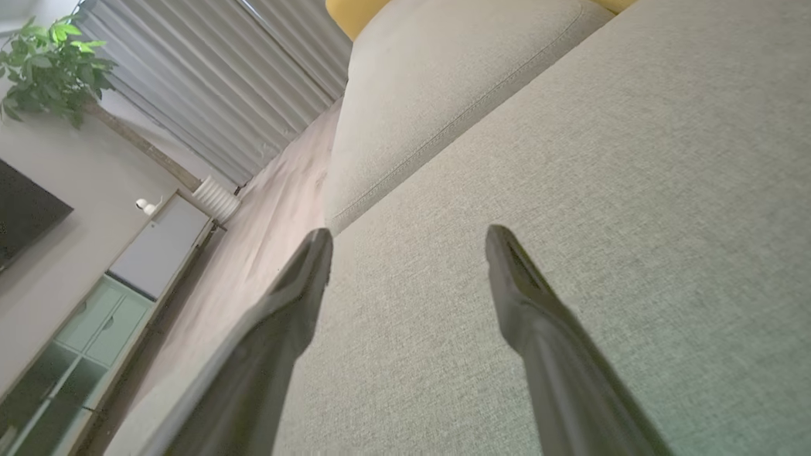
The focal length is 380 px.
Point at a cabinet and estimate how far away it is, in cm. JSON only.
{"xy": [109, 309], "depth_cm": 200.0}
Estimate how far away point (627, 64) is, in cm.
28.4
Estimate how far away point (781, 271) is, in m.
0.136
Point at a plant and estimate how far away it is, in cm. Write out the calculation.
Position in the image: (51, 66)
Endpoints: (10, 116), (86, 40)
Span in the image = sqrt((86 - 10)**2 + (116 - 40)**2) = 107 px
Real span ~ 75.5 cm
Depth = focal length * real span / span in the image = 380 * 75.5 / 107 = 268.1 cm
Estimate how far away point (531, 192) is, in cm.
25.3
